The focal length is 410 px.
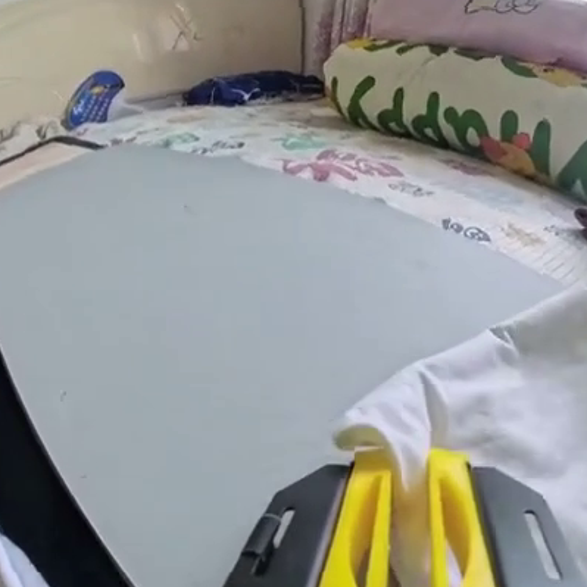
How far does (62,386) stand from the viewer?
0.473m

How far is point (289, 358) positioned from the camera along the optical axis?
0.484m

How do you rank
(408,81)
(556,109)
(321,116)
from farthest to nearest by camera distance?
(321,116) > (408,81) > (556,109)

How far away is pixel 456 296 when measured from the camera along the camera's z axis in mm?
601

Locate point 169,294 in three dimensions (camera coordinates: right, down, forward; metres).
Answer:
(-0.181, -0.005, 0.624)

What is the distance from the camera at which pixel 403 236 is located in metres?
0.790

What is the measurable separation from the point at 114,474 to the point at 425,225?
726 mm

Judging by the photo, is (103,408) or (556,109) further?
(556,109)

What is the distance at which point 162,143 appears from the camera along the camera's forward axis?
5.525 feet

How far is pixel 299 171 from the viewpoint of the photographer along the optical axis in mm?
1192

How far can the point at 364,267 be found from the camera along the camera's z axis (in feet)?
2.211

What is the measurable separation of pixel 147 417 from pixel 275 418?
0.137m

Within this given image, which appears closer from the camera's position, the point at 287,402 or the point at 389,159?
the point at 287,402

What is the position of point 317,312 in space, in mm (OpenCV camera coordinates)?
(31, 25, 564)

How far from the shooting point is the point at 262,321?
55.0 centimetres

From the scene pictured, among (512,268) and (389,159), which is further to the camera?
(389,159)

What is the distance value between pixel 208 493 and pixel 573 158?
1567 millimetres

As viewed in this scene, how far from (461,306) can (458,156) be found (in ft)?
4.170

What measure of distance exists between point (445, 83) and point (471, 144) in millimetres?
293

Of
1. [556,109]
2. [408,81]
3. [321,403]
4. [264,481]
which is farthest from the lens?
[408,81]

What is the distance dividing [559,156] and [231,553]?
5.288 feet

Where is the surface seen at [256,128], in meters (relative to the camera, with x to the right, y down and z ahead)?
(-0.187, -0.738, 1.878)

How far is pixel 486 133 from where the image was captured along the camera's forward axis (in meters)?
1.535
